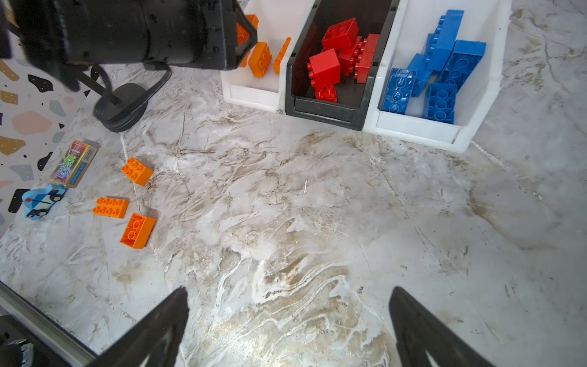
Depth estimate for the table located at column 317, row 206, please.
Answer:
roughly 11.7in
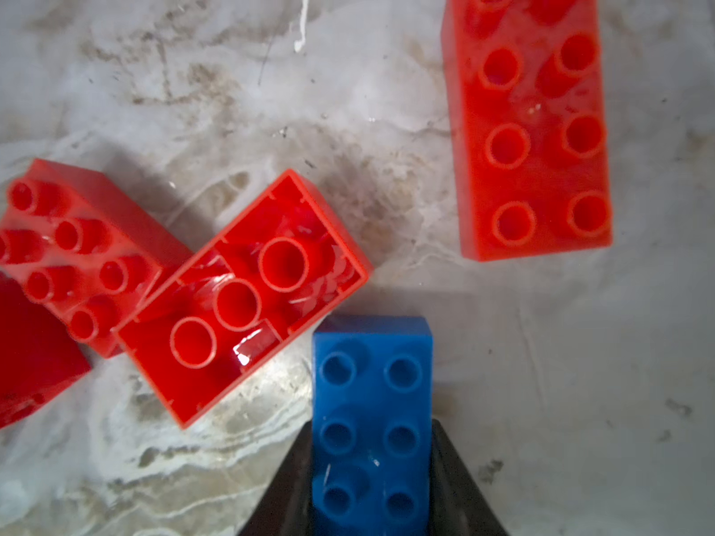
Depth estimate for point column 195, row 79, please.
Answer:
roughly 3.9in
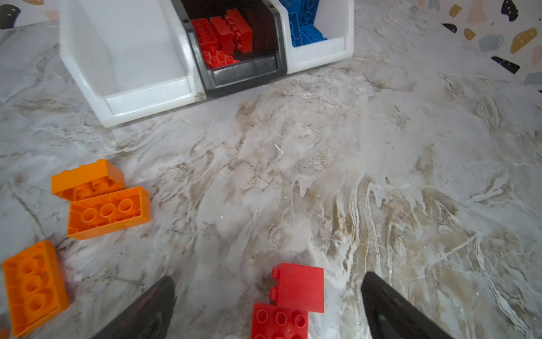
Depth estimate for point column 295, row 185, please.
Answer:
roughly 9.2in
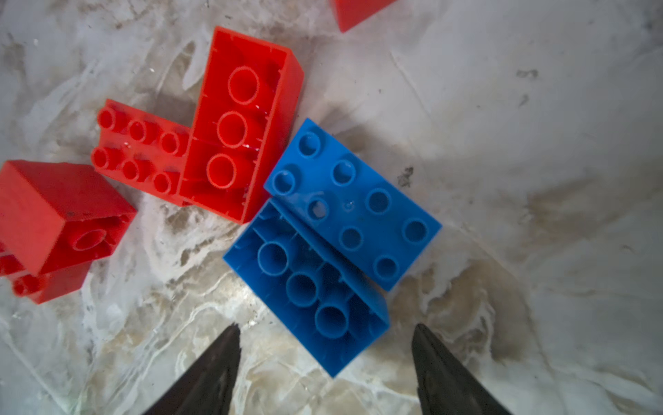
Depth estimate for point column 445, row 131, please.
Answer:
roughly 3.9in
